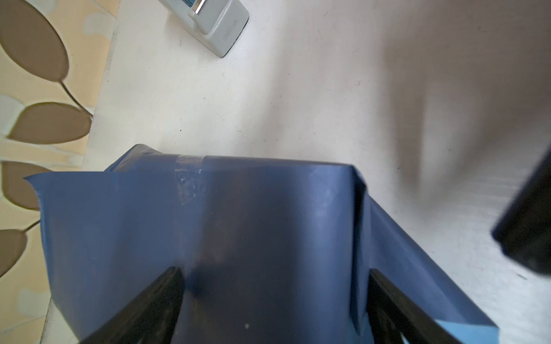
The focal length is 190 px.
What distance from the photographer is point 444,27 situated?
126 mm

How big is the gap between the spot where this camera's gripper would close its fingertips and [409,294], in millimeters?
77

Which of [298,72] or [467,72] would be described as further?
[298,72]

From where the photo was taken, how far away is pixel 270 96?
0.599 ft

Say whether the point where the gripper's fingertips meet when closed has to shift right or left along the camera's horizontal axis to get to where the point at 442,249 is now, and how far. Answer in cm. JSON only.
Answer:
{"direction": "right", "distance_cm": 9.9}

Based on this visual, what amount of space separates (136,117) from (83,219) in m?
0.20

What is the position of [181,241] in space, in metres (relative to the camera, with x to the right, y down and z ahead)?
(-0.047, 0.033, 0.097)

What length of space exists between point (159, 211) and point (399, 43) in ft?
0.62

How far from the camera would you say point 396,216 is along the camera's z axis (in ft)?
0.41

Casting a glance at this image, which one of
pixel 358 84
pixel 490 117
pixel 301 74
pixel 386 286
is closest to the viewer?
pixel 386 286

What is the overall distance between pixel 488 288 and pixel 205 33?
0.905 ft

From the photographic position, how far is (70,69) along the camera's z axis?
13.47 inches

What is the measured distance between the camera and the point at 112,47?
0.37 m

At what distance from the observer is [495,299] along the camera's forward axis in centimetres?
9.9

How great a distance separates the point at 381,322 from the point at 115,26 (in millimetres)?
561

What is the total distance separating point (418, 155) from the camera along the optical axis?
12.3 centimetres

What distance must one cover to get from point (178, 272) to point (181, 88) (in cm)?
22.8

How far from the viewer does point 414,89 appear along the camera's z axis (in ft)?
0.42

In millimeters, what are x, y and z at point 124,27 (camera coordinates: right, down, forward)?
(-275, -248, 351)

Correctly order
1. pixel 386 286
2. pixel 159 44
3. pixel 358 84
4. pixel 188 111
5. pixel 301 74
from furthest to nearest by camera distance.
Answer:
pixel 159 44
pixel 188 111
pixel 301 74
pixel 358 84
pixel 386 286

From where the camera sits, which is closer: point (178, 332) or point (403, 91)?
point (178, 332)

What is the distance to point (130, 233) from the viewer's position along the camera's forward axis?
0.374 ft

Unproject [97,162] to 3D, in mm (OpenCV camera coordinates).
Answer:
(-311, -15, 335)

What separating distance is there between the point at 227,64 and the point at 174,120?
96 millimetres

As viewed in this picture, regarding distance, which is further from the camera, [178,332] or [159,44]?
[159,44]

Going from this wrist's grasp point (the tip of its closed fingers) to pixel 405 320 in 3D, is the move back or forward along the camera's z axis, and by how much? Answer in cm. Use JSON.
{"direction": "back", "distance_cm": 3.0}

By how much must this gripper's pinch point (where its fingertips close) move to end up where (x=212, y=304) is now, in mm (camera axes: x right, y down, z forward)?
(-26, 3, -11)
